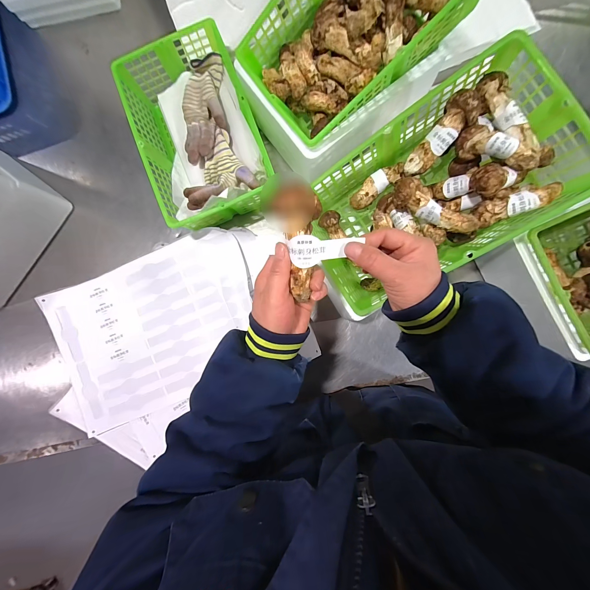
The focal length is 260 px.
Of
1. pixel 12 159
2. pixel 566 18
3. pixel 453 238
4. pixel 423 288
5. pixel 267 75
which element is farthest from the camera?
pixel 12 159

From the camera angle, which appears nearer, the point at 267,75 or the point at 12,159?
the point at 267,75

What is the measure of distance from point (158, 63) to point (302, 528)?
74.7cm

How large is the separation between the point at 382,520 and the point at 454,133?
437mm

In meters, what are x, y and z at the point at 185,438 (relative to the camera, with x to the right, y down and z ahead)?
(-0.118, 0.155, 0.277)

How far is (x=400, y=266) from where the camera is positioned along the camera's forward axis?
23.8 centimetres

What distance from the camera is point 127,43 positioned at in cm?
63.8

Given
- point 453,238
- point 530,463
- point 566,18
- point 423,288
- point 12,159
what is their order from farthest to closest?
1. point 12,159
2. point 566,18
3. point 453,238
4. point 423,288
5. point 530,463

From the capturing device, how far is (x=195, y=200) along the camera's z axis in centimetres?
47.1

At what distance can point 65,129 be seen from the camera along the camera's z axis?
0.62 m

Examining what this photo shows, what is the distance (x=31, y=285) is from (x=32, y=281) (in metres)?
0.01

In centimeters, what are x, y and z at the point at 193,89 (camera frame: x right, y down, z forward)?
(-20.3, -41.0, 51.2)

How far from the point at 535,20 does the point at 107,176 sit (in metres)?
0.95

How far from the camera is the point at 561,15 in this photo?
0.51m

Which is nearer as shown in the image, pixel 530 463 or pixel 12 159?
pixel 530 463

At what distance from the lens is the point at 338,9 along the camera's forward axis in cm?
40.3

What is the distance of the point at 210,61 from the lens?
1.698 feet

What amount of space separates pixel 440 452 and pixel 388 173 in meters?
0.40

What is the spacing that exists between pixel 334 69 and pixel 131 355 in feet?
2.23

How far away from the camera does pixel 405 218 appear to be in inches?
15.72

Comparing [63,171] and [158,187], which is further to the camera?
[63,171]

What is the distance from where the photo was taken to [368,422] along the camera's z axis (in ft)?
1.13

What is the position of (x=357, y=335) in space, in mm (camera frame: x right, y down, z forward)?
(131, 85, 537)
